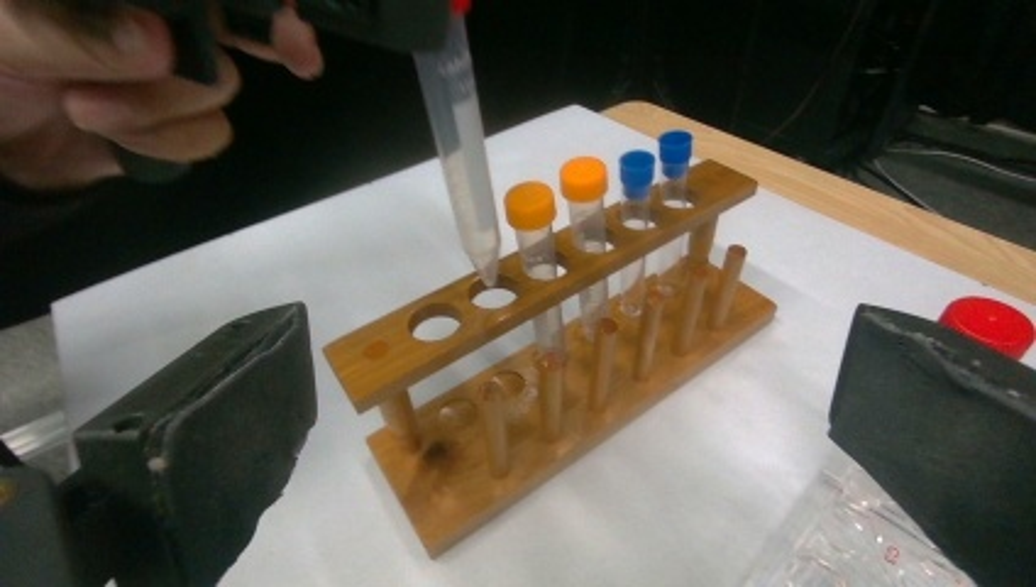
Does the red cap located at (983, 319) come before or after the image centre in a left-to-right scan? after
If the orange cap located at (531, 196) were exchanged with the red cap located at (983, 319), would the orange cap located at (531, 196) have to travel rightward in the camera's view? yes
